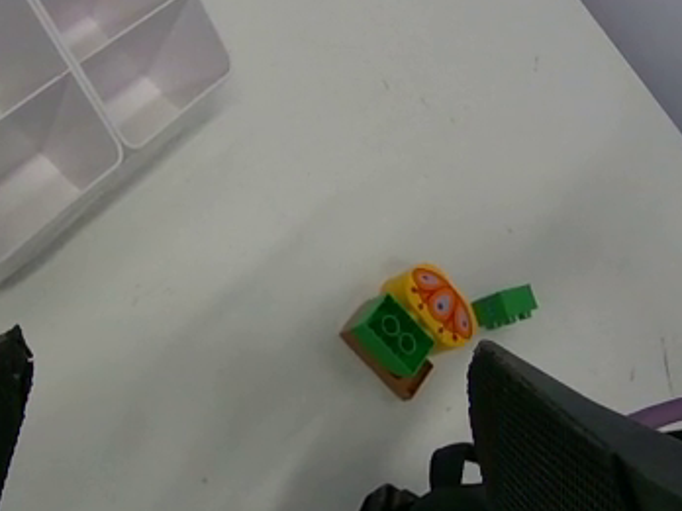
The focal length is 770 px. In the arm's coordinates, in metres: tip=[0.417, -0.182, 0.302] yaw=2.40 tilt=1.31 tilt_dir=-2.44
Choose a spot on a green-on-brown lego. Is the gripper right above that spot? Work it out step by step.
Green-on-brown lego: pixel (383, 325)
Spot straight below the gripper: (22, 489)
Offset right in the picture ≈ 0.207 m
Offset up in the picture ≈ 0.111 m
Picture right, in the arm's axes = (cos(yaw), sin(yaw)) = (cos(2.40), sin(2.40)) = (-0.737, 0.675)
Picture up, in the arm's axes = (-sin(yaw), cos(yaw)) = (-0.675, -0.737)
Move = offset right · picture right + offset up · picture up = 0.207 · (-0.737, 0.675) + 0.111 · (-0.675, -0.737) = (-0.227, 0.058) m
Target = tip + move = (0.417, -0.182) + (-0.227, 0.058) = (0.190, -0.124) m
Distance to move = √((-0.227)² + 0.058²) = 0.234 m
Lined up (within 0.02 m)? 0.234 ≥ 0.02, so no
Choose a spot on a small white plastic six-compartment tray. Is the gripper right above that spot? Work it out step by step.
Small white plastic six-compartment tray: pixel (51, 49)
Spot straight below the gripper: (22, 489)
Offset right in the picture ≈ -0.027 m, after correcting for the viewing angle (in raw pixels, the point is right of the landing spot)
Offset up in the picture ≈ 0.195 m
Picture right, in the arm's axes = (cos(yaw), sin(yaw)) = (cos(2.40), sin(2.40)) = (-0.737, 0.675)
Picture up, in the arm's axes = (-sin(yaw), cos(yaw)) = (-0.675, -0.737)
Move = offset right · picture right + offset up · picture up = -0.027 · (-0.737, 0.675) + 0.195 · (-0.675, -0.737) = (-0.112, -0.162) m
Target = tip + move = (0.417, -0.182) + (-0.112, -0.162) = (0.305, -0.344) m
Distance to move = √((-0.112)² + (-0.162)²) = 0.197 m
Lined up (within 0.02 m)? 0.197 ≥ 0.02, so no
